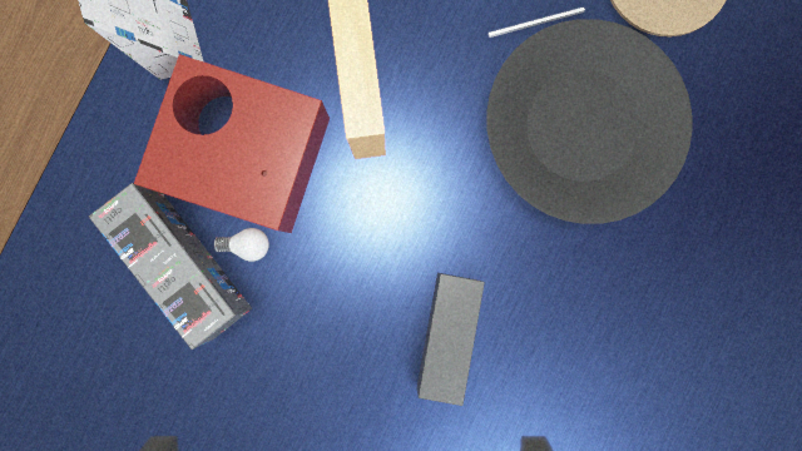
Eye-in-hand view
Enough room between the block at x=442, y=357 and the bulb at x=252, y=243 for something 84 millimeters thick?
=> Yes.
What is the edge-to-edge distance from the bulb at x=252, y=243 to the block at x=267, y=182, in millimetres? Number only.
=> 4
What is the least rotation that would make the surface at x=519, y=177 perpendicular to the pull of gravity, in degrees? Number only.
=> 29
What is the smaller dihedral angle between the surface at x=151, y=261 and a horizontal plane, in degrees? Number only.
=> 0
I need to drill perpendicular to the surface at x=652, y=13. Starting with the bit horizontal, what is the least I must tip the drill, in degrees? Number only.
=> 90
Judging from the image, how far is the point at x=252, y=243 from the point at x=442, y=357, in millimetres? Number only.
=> 166
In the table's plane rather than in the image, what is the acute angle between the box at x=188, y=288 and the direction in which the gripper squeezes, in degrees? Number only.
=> 51
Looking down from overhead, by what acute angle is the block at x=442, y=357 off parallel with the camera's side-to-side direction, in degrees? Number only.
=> 80
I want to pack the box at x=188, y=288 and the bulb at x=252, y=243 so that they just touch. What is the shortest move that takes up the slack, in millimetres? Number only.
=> 8
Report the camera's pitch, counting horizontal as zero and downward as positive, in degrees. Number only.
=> 87
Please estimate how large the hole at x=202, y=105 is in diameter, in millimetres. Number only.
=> 42
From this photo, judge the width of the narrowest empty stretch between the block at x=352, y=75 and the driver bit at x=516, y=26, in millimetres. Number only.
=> 95
